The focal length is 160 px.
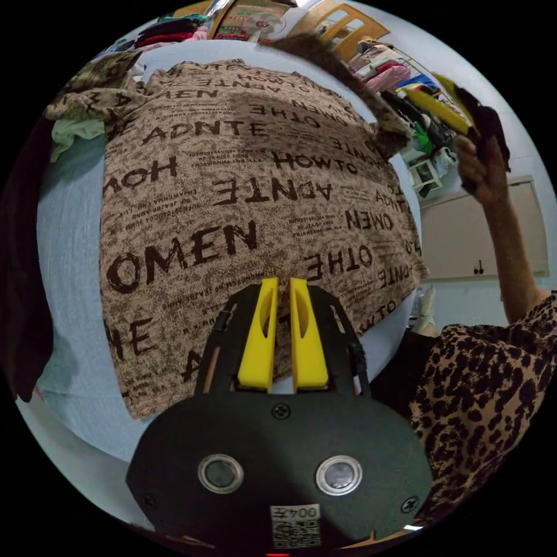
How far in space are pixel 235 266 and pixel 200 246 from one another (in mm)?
40

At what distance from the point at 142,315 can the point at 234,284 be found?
0.320 feet

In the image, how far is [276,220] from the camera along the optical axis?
0.604 feet

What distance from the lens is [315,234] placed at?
20.8 cm

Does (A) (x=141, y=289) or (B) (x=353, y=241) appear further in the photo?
(B) (x=353, y=241)

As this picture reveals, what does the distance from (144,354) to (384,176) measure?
562mm

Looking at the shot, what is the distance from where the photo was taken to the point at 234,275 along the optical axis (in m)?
0.162

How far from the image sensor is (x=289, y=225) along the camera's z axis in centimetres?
19.2

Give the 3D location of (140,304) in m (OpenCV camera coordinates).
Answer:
(-0.132, 0.019, 0.120)

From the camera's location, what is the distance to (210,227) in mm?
153

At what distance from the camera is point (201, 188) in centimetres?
14.8

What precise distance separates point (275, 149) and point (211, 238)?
16.2cm

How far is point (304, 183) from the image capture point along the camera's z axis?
8.09 inches

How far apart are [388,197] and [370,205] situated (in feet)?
0.352

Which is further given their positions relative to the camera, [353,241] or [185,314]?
[353,241]

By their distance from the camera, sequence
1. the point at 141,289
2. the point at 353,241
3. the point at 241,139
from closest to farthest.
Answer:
1. the point at 141,289
2. the point at 241,139
3. the point at 353,241

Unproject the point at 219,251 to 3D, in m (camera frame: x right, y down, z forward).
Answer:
(-0.061, -0.033, 0.157)

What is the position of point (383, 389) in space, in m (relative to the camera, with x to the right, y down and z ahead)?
(0.228, 0.230, 0.276)

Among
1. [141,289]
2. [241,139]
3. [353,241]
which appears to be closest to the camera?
[141,289]

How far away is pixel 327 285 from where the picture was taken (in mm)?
212

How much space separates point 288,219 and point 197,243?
10.9 centimetres

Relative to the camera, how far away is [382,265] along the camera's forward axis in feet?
0.892
